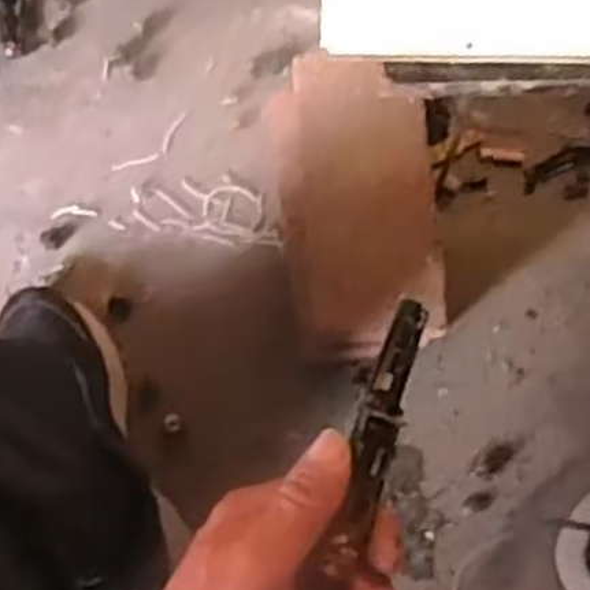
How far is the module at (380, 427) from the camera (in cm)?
39.5
